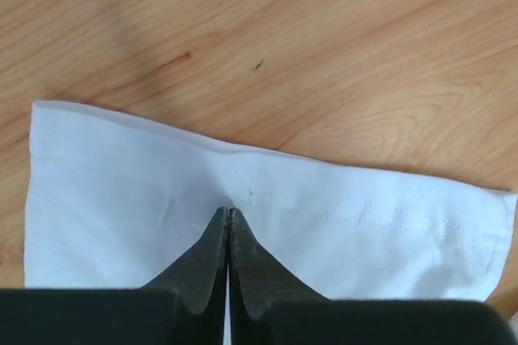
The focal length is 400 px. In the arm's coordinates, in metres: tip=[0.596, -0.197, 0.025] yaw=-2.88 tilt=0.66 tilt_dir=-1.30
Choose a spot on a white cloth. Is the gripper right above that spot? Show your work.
White cloth: at (127, 189)
Going straight down, the gripper lands at: (228, 218)
Error right in the image ≈ -0.038 m
Error up in the image ≈ 0.012 m
Image right, in the arm's axes = (cos(yaw), sin(yaw)) = (cos(-2.88), sin(-2.88)) = (-0.966, -0.259)
Image up, in the arm's axes = (-sin(yaw), cos(yaw)) = (0.259, -0.966)
Move = error right * image right + error up * image up = -0.038 * (-0.966, -0.259) + 0.012 * (0.259, -0.966) = (0.040, -0.002) m
New position = tip + move = (0.596, -0.197) + (0.040, -0.002) = (0.636, -0.199) m
Length of the move = sqrt(0.040^2 + (-0.002)^2) = 0.040 m
Lined up (within 0.02 m)? 0.040 >= 0.02, so no
